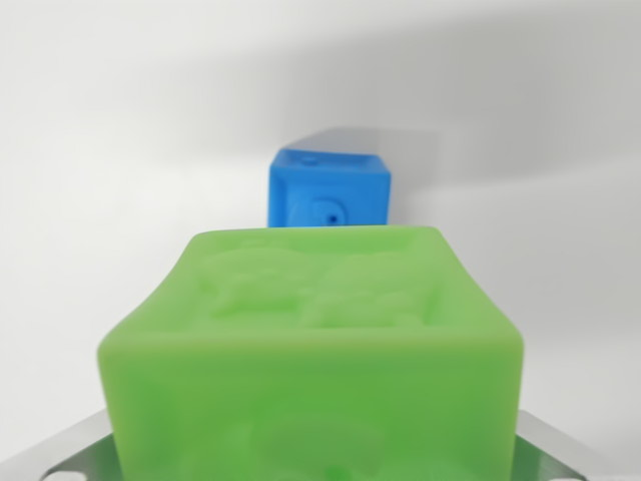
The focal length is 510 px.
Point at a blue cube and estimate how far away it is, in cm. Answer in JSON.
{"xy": [316, 187], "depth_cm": 22.4}
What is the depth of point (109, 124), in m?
0.267
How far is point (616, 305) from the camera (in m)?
0.290
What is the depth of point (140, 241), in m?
0.285
